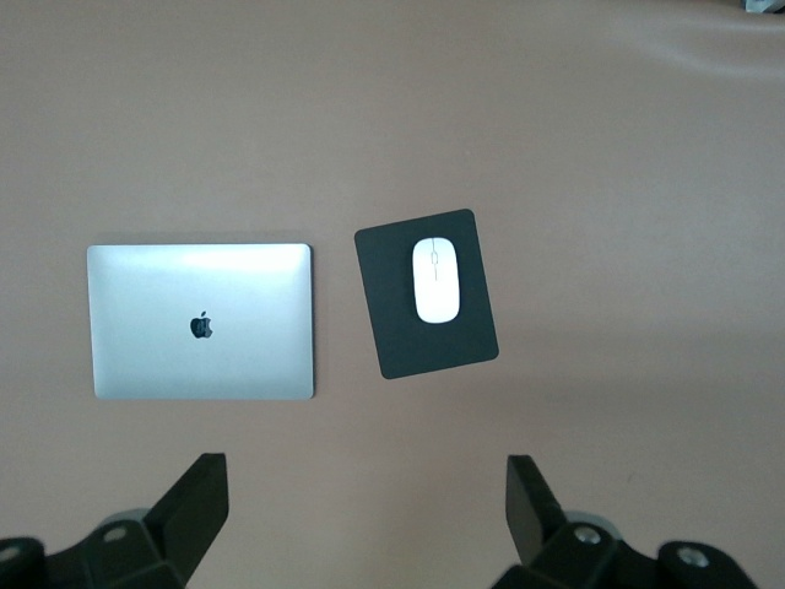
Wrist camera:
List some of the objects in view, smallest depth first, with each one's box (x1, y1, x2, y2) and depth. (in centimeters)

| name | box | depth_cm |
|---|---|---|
| white computer mouse | [412, 237, 460, 324] | 63.3 |
| silver laptop | [87, 244, 314, 400] | 64.4 |
| black mouse pad | [354, 210, 498, 379] | 65.3 |

